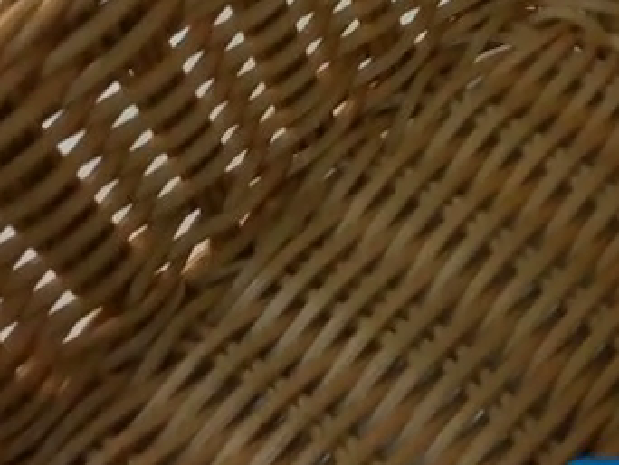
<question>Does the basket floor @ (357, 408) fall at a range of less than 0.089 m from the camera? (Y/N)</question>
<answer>N.</answer>
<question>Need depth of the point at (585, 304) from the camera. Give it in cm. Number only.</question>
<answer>19.2</answer>
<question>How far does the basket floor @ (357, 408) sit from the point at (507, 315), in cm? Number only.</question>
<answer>3.2</answer>
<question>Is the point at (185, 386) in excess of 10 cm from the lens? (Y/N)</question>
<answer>Y.</answer>
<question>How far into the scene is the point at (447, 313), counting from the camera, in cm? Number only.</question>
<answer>19.5</answer>
